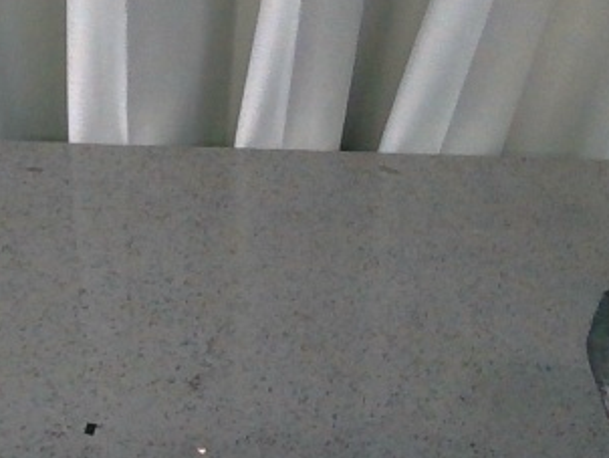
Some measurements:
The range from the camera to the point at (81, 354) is 46.1 cm.
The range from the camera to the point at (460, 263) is 57.2 cm.
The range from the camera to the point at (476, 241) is 59.5 cm.
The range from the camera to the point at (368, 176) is 64.6 cm.
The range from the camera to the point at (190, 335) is 48.5 cm.
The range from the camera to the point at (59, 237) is 54.2 cm.
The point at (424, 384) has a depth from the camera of 48.0 cm.
